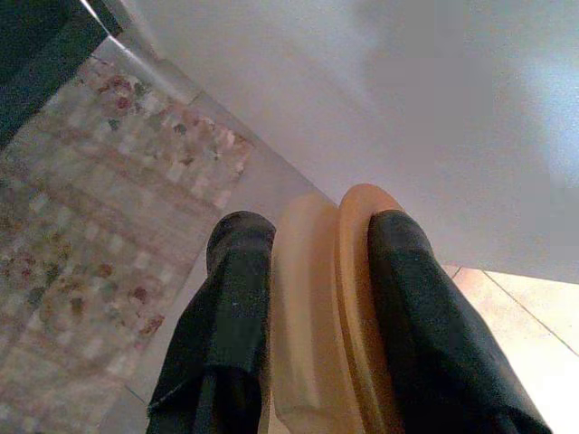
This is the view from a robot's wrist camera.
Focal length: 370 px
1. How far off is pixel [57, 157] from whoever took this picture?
Pixel [57, 157] is at a depth of 64.5 cm.
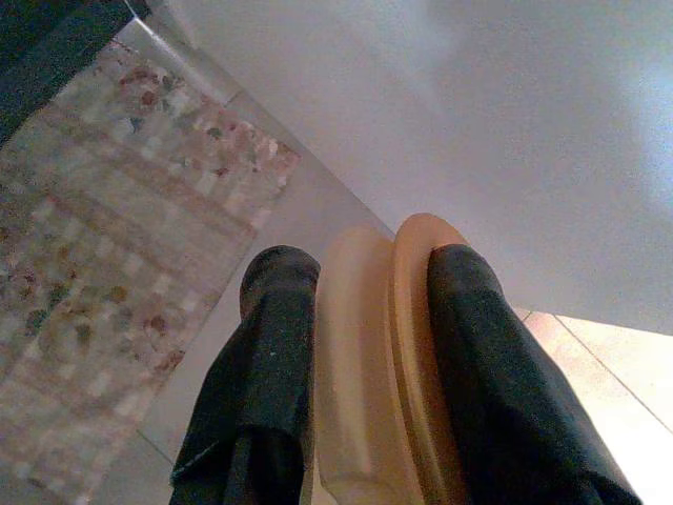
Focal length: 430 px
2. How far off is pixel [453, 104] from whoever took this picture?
Pixel [453, 104] is at a depth of 25.7 cm.
